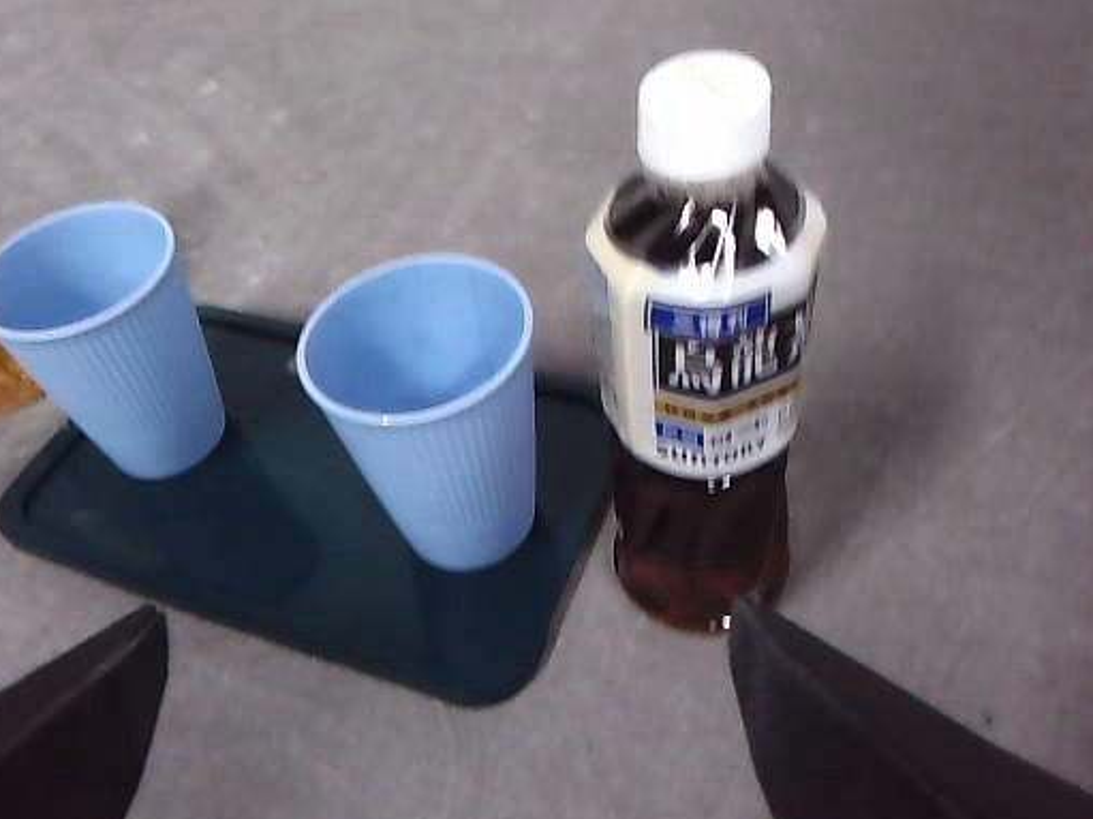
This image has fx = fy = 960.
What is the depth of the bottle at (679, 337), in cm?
25.3
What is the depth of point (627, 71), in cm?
61.4
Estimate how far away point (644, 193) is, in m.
0.246
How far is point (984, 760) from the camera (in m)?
0.083
